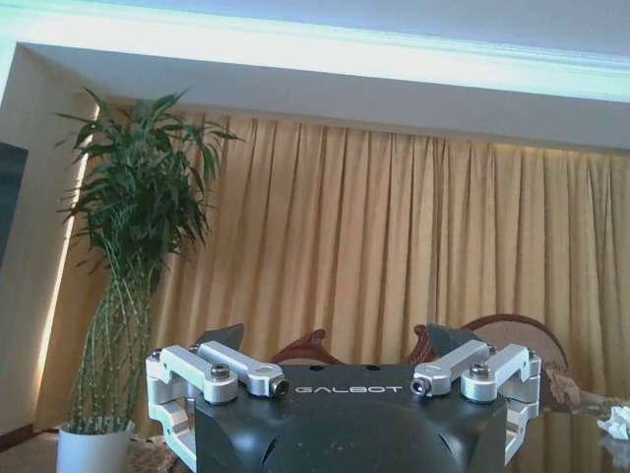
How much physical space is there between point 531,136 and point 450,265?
101.6 cm

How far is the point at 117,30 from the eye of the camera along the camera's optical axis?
2.104 m

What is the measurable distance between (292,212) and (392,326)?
3.427 ft

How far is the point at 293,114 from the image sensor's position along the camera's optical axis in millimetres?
2722

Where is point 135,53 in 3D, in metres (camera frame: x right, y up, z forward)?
(-0.987, 1.023, 2.099)

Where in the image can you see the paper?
[617, 423]

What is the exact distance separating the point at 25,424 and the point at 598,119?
13.053ft

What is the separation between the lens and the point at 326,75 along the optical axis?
2117 mm

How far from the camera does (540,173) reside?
286.0cm

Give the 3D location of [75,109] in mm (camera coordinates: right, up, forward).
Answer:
(-1605, 875, 2561)

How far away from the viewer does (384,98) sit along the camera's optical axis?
7.512 ft

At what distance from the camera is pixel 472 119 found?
243.8 centimetres

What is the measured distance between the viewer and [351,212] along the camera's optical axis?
2764mm

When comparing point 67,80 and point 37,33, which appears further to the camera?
point 67,80

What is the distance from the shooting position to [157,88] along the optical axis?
8.000 ft

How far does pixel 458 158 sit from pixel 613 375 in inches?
72.30

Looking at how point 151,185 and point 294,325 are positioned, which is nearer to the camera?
point 151,185
